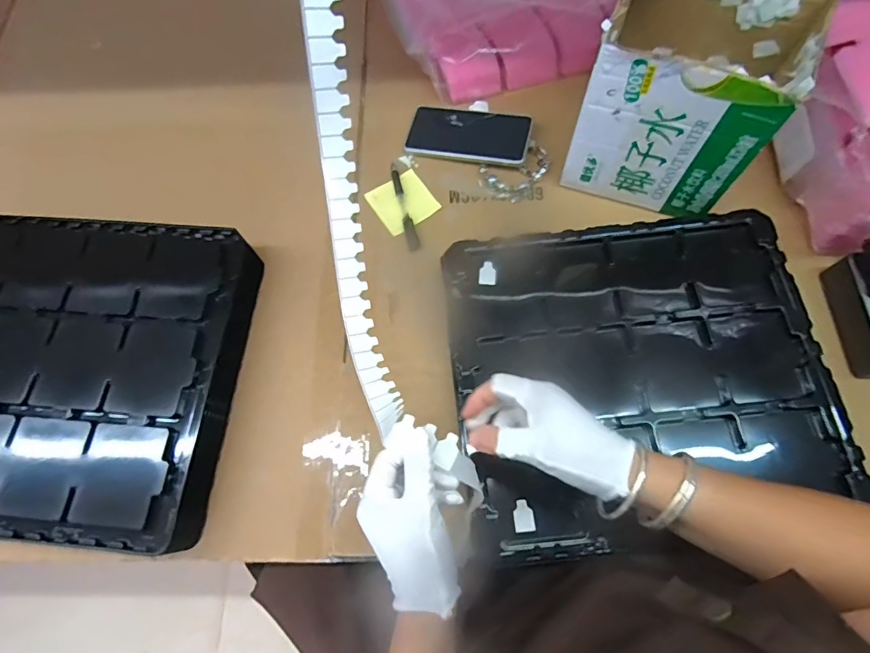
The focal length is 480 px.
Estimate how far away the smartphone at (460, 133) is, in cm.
65.6
